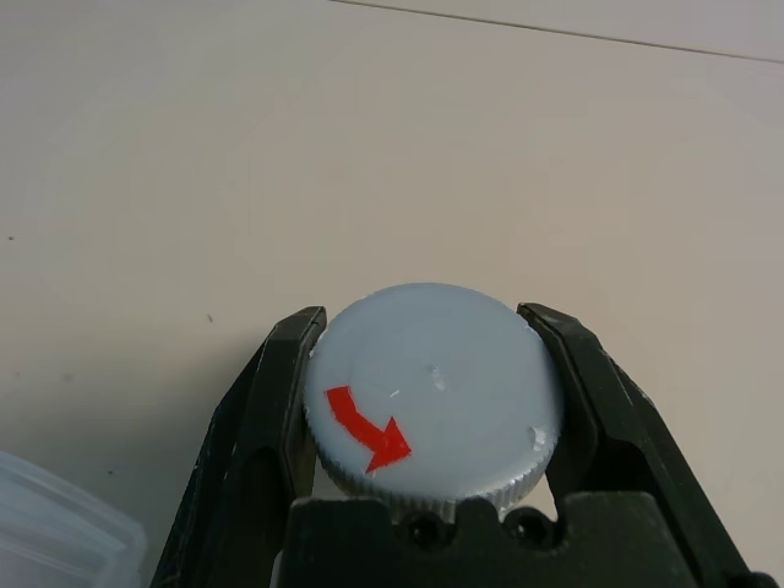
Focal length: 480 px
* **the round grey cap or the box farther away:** the box
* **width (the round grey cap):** 0.051 meters
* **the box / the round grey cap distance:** 0.105 meters
